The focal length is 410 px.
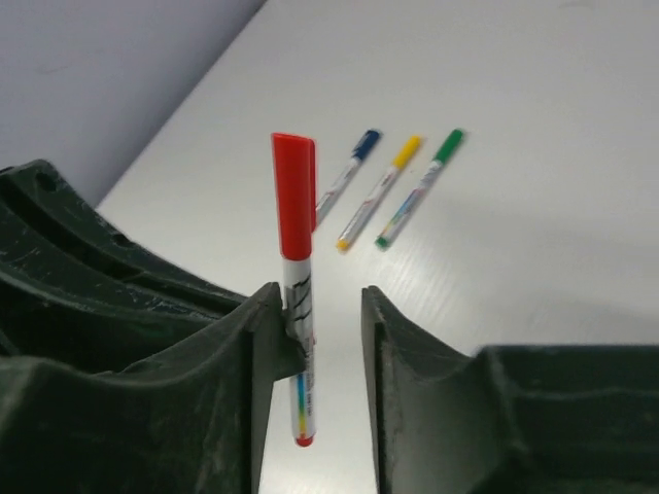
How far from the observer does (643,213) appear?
30.4cm

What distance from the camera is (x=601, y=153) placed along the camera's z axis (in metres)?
0.339

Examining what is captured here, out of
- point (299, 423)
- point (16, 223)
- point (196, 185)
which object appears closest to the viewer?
point (16, 223)

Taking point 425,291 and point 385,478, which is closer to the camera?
point 385,478

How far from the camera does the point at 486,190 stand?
1.194 ft

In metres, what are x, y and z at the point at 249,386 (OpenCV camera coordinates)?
(-0.021, 0.035, 0.098)

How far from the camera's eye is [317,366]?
34.7cm

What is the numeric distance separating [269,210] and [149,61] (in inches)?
15.25

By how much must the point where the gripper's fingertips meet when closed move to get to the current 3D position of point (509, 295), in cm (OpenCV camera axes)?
(13.7, 2.4, 16.4)

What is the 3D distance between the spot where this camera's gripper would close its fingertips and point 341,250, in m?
0.244

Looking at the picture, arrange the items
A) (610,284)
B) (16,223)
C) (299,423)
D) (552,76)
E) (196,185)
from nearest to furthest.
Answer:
(16,223) → (299,423) → (610,284) → (552,76) → (196,185)

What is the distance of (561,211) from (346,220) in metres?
0.192

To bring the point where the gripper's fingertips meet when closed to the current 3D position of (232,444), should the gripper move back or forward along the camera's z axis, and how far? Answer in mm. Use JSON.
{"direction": "back", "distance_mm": 66}

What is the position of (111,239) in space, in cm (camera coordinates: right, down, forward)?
(-8.4, -0.2, 15.0)

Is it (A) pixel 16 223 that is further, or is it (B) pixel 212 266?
(B) pixel 212 266

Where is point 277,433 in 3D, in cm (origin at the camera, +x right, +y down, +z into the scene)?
(-4.9, 15.7, 33.2)

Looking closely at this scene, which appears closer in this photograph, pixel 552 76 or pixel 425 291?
pixel 425 291

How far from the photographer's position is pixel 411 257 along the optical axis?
0.361m

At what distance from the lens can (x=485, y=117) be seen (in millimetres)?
403

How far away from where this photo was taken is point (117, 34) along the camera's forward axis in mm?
596

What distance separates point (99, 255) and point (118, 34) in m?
0.605

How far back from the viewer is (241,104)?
579mm

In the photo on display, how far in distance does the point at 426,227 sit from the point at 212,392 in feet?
1.047

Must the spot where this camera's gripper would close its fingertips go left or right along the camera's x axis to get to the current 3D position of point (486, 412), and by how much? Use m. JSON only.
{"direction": "right", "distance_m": 0.017}

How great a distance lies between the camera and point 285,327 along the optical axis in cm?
14.9

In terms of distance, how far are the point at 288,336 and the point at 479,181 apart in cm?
28.2

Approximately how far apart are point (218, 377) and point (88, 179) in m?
0.678
